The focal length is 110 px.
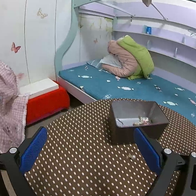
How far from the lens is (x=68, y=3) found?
102.4 centimetres

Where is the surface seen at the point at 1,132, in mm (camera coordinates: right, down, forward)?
(-567, 211, 442)

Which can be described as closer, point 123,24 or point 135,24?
point 135,24

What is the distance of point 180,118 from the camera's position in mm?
332

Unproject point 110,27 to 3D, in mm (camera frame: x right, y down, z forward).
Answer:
(259, -1304, 1719)

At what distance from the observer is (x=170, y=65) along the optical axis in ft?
4.404

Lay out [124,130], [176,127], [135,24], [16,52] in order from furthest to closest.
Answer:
[135,24] → [16,52] → [176,127] → [124,130]

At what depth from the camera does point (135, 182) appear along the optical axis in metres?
0.166

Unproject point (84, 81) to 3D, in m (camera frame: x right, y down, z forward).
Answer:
(-0.148, -0.181, 1.209)

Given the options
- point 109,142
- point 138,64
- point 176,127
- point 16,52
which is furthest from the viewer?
point 138,64

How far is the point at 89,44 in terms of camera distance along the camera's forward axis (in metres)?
1.603

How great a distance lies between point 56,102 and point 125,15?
181.9cm

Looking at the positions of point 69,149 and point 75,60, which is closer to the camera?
point 69,149

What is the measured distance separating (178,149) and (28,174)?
37.9 cm

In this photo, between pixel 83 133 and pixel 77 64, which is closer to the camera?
pixel 83 133

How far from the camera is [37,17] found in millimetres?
873

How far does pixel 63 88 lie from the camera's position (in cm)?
123.9

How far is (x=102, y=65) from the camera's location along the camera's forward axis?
151.7cm

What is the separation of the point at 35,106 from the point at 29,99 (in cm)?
9.4

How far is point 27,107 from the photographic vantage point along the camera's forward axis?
0.946m

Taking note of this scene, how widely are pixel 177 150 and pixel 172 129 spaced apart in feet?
0.271

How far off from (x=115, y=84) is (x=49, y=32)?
3.393ft

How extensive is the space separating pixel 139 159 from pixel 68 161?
0.529 feet
